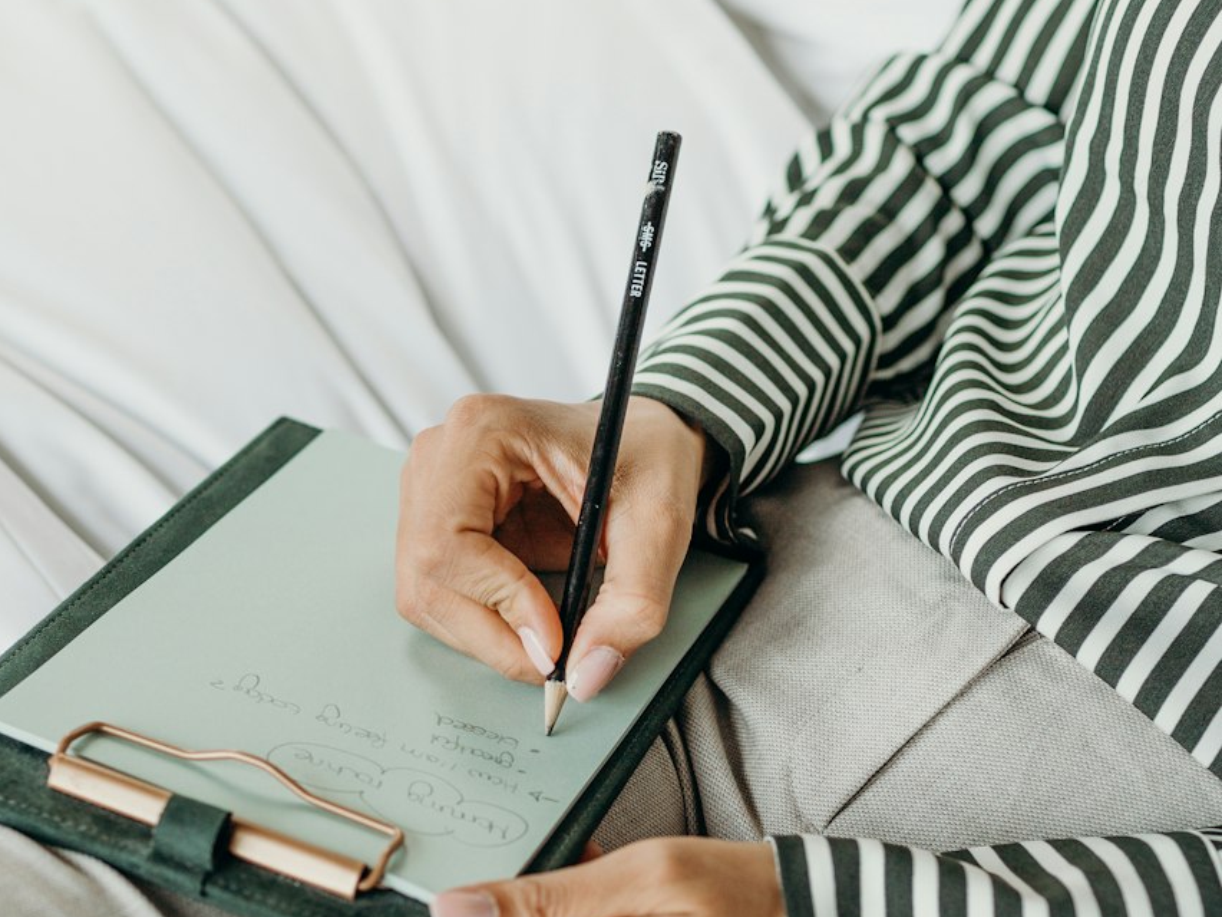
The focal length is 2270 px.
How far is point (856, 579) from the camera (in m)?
0.733
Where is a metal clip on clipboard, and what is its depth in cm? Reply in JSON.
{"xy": [240, 830], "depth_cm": 59.2}
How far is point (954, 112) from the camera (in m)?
0.839
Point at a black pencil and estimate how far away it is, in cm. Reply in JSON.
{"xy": [614, 411], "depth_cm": 63.8}
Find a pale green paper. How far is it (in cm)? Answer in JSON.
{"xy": [337, 683], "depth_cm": 65.3}
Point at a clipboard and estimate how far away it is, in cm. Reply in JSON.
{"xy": [200, 825], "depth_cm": 58.8}
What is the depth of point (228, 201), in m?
0.863
